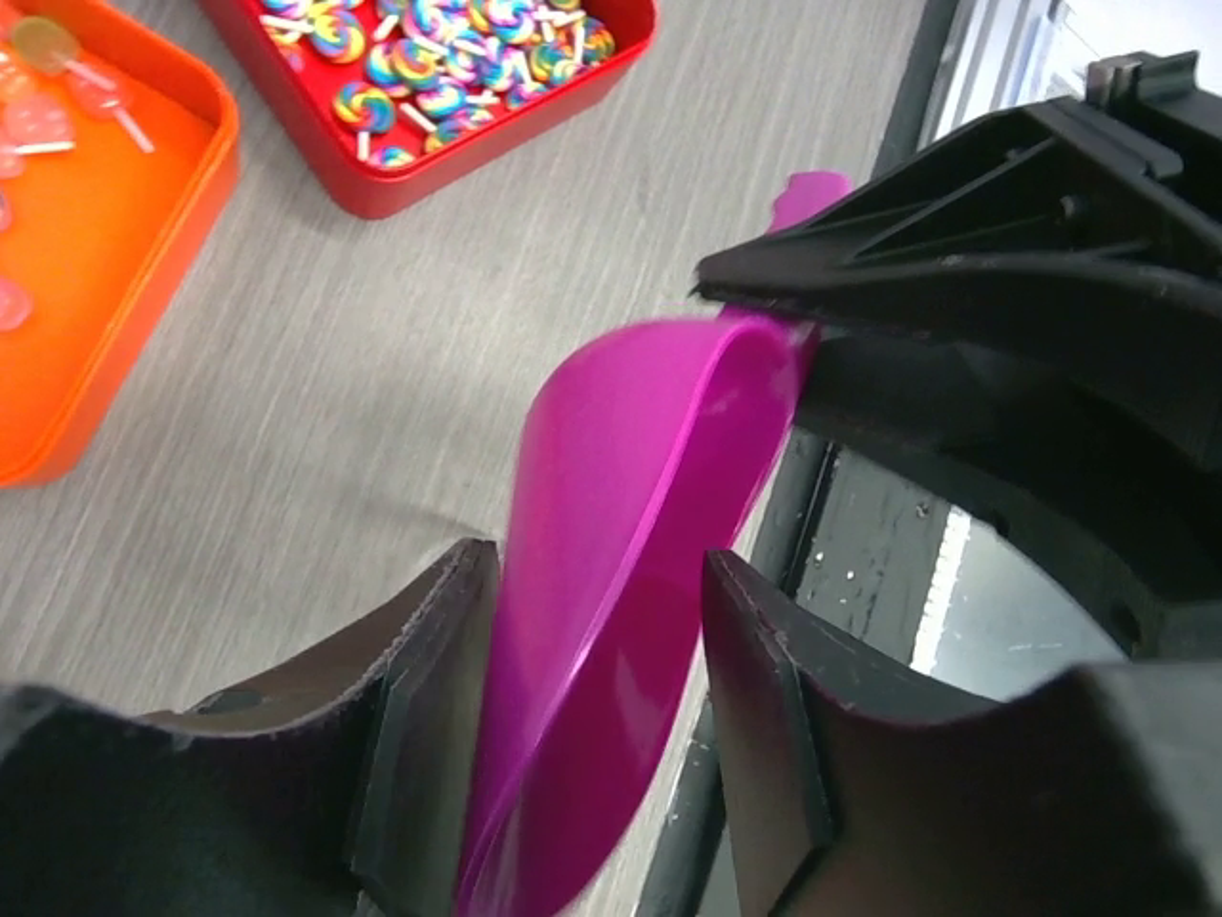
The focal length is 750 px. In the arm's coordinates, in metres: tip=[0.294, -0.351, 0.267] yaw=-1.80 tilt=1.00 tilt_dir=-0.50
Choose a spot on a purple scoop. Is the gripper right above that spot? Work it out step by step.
Purple scoop: pixel (655, 430)
Going straight down, the gripper lands at: (404, 530)
Error right in the image ≈ -0.006 m (measured parallel to the ground, though from here the point appears right of the landing spot)
Error up in the image ≈ 0.020 m
Image right, in the arm's axes = (cos(yaw), sin(yaw)) = (cos(-1.80), sin(-1.80)) = (-0.227, -0.974)
Image up, in the arm's axes = (-sin(yaw), cos(yaw)) = (0.974, -0.227)
Move = error right × image right + error up × image up = -0.006 × (-0.227, -0.974) + 0.020 × (0.974, -0.227) = (0.021, 0.001) m
Target = tip + move = (0.294, -0.351) + (0.021, 0.001) = (0.315, -0.350) m
Distance to move = √(0.021² + 0.001²) = 0.021 m
Lined up (within 0.02 m)? 0.021 ≥ 0.02, so no
